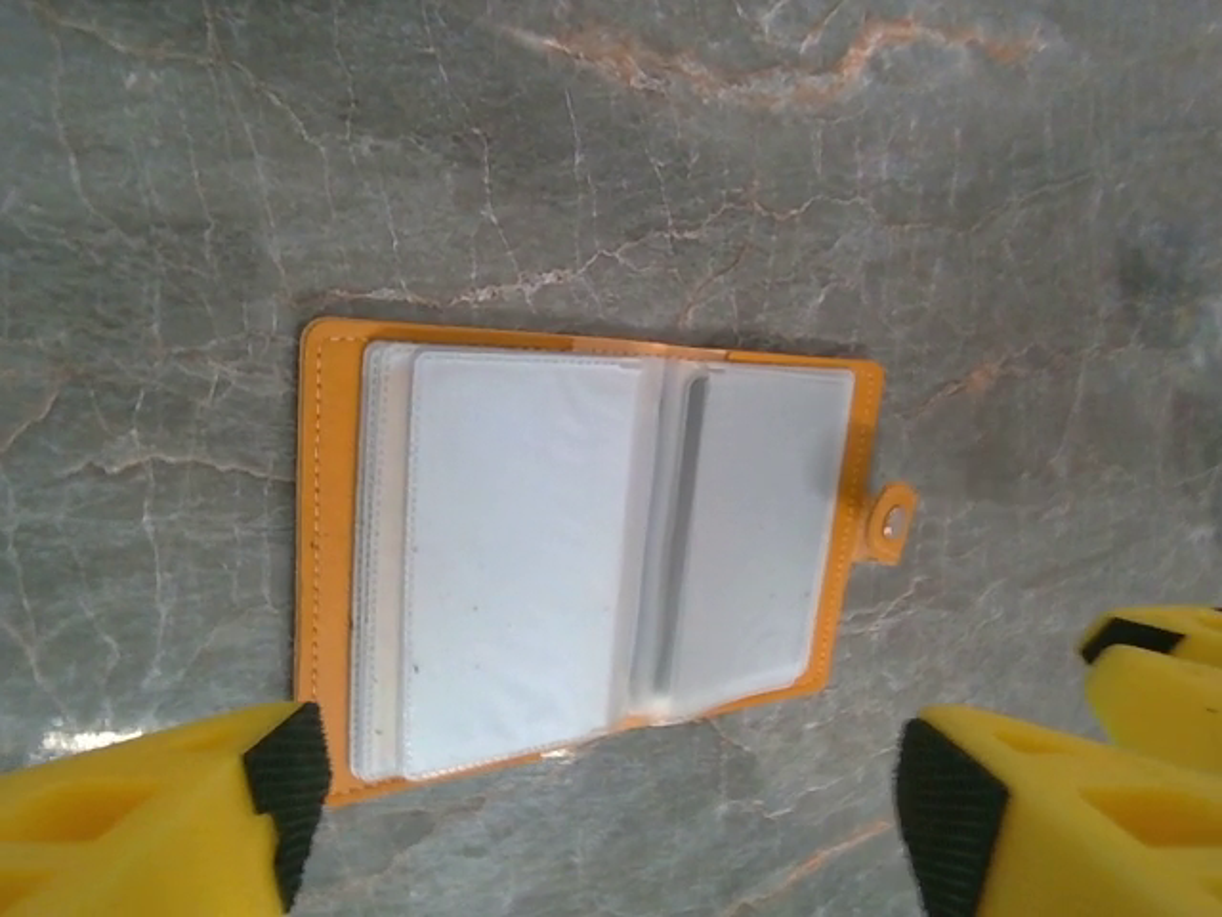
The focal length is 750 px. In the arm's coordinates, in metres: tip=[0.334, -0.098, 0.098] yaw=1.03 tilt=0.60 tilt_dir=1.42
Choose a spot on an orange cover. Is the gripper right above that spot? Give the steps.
Orange cover: at (333, 342)
Spot straight below the gripper: (421, 557)
Gap right in the picture ≈ -0.013 m
Gap up in the picture ≈ 0.045 m
Picture right, in the arm's axes = (cos(yaw), sin(yaw)) = (cos(1.03), sin(1.03)) = (0.515, 0.857)
Picture up, in the arm's axes = (-sin(yaw), cos(yaw)) = (-0.857, 0.515)
Move = gap right · picture right + gap up · picture up = -0.013 · (0.515, 0.857) + 0.045 · (-0.857, 0.515) = (-0.045, 0.012) m
Target = tip + move = (0.334, -0.098) + (-0.045, 0.012) = (0.289, -0.086) m
Length of the move = √((-0.045)² + 0.012²) = 0.047 m
Lined up (within 0.02 m)? 0.047 ≥ 0.02, so no
